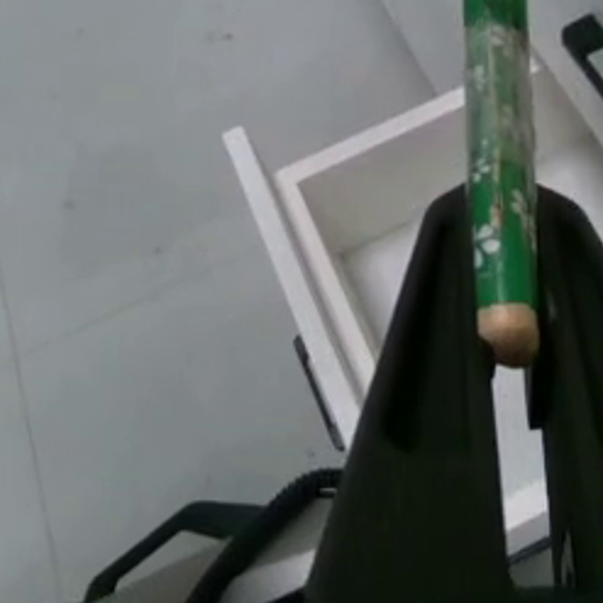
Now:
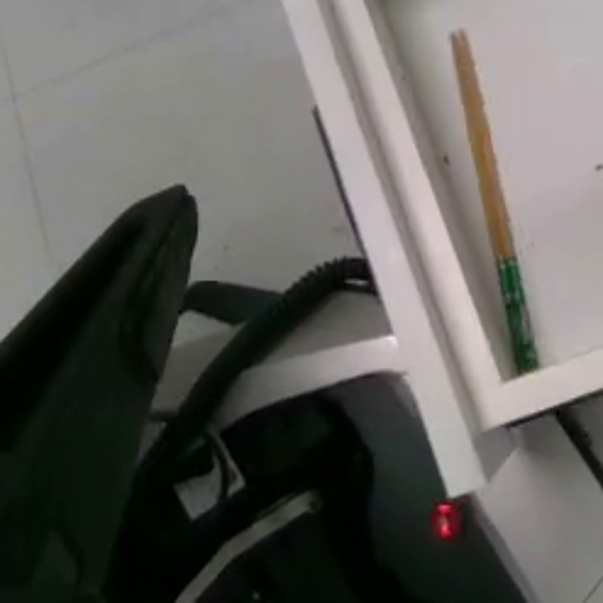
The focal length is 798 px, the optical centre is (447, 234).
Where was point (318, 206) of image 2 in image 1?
[291, 430]
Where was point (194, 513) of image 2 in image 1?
out of view
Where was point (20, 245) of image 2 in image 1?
[15, 493]
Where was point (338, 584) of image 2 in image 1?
out of view
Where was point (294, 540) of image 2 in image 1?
out of view
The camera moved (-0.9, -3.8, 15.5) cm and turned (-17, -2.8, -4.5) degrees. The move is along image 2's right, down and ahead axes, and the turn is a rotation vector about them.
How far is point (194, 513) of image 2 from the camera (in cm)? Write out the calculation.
Same point in image 1: out of view, so can't triangulate
Depth: about 67.4 cm
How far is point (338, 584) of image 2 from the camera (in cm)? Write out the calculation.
Same point in image 1: out of view, so can't triangulate
Depth: about 65.0 cm
